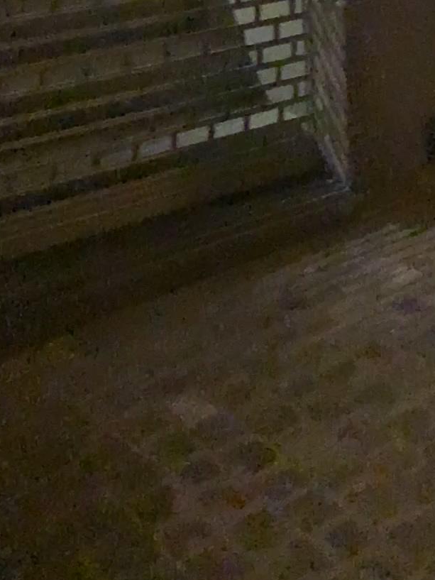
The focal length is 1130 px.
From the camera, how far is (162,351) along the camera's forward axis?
2.70 meters

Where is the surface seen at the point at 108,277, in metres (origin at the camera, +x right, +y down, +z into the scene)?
(-0.28, -0.03, 2.91)

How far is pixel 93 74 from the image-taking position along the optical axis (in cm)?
288

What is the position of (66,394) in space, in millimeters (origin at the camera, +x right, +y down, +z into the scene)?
(-337, 231, 2587)

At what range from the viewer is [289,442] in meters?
2.35

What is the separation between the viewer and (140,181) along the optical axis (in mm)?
3056

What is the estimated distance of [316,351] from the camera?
2.65m

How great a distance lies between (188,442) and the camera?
93.6 inches

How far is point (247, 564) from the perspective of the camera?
6.69 feet

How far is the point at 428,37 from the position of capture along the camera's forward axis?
3220mm

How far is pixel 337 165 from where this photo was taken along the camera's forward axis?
3.23m
